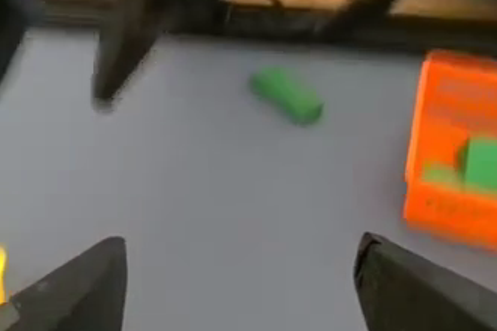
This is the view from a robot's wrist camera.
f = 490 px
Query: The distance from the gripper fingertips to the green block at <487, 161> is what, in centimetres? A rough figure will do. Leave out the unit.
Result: 35
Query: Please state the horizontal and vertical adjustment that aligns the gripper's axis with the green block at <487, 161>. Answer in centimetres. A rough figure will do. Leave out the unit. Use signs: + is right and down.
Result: [22, 6]
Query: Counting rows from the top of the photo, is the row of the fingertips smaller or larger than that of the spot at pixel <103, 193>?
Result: larger
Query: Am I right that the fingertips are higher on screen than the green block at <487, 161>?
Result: no
